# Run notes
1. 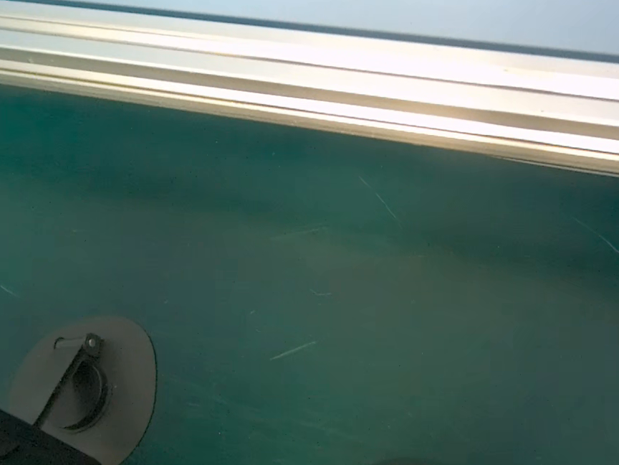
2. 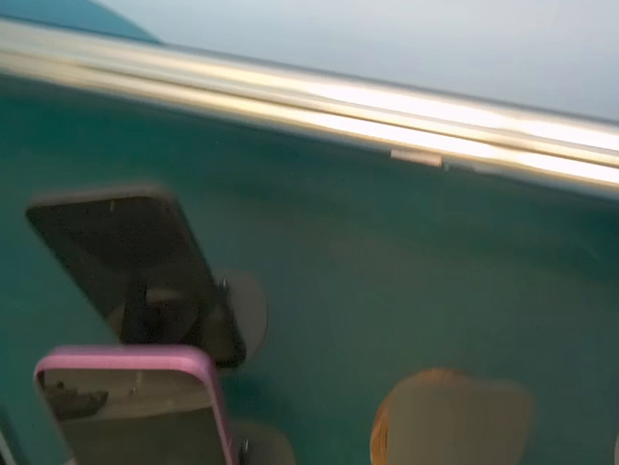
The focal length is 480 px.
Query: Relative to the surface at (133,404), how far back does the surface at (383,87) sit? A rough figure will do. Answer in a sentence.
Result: The range offset of the surface at (383,87) beyond the surface at (133,404) is 15 cm.
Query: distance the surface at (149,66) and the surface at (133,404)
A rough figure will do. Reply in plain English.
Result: Straight-line distance, the surface at (149,66) to the surface at (133,404): 29 cm.
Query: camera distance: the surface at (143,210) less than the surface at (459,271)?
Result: Yes
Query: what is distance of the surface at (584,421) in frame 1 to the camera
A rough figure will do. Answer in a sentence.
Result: The surface at (584,421) in frame 1 lies at roughly 21 cm from the camera.
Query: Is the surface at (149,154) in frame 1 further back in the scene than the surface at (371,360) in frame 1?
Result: Yes
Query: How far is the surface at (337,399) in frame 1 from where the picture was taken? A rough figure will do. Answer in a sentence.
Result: Measured from the camera, the surface at (337,399) in frame 1 is 24 cm away.
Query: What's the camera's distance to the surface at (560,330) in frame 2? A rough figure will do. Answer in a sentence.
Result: The surface at (560,330) in frame 2 appears at a camera distance of 33 cm.
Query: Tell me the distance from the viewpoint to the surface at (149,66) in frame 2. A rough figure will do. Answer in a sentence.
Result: Relative to the camera, the surface at (149,66) in frame 2 sits at a depth of 42 cm.
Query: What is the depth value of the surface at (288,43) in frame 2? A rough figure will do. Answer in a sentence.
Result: The z-distance from the camera to the surface at (288,43) in frame 2 is 41 cm.
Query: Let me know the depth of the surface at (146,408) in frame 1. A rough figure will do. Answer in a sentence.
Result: The z-distance from the camera to the surface at (146,408) in frame 1 is 26 cm.
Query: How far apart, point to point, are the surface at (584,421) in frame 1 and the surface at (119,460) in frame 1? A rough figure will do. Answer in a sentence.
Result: The distance from the surface at (584,421) in frame 1 to the surface at (119,460) in frame 1 is 23 cm.
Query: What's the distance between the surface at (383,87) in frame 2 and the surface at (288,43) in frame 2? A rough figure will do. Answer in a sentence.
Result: The estimated distance from the surface at (288,43) in frame 2 to the surface at (383,87) in frame 2 is 9 cm.
